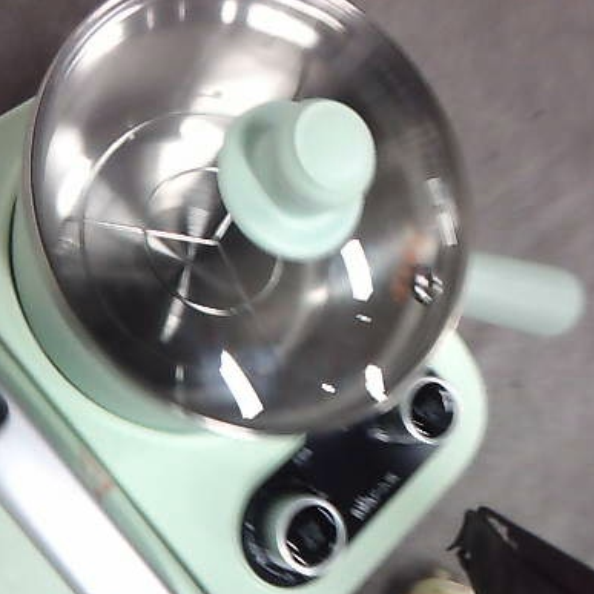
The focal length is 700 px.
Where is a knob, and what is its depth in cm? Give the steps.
Pixel: (304, 534)
Endpoints: (276, 563), (328, 500)
Apparent span = √((328 - 276)² + (563 - 500)²) = 82 px
Real span ≈ 3.5 cm
Distance = focal length × real span / apparent span = 700 × 3.5 / 82 = 29.9 cm
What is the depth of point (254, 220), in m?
0.206
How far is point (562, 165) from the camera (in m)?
0.472
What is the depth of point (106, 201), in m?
0.247
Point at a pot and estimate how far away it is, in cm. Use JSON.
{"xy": [240, 218], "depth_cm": 20.7}
